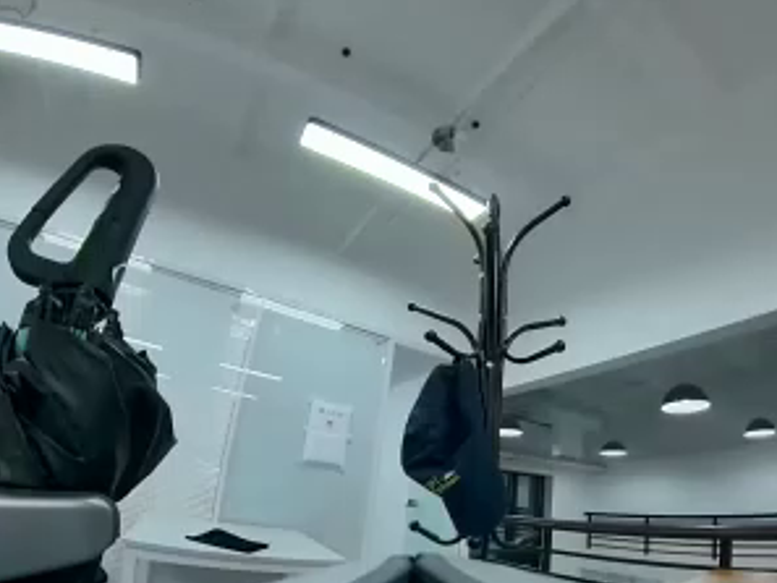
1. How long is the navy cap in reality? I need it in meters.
Roughly 0.285 metres.
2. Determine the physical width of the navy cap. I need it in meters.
I'd say 0.155 metres.
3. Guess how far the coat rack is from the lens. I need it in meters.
0.749 metres or so.
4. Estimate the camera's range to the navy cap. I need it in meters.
That's 0.653 metres.
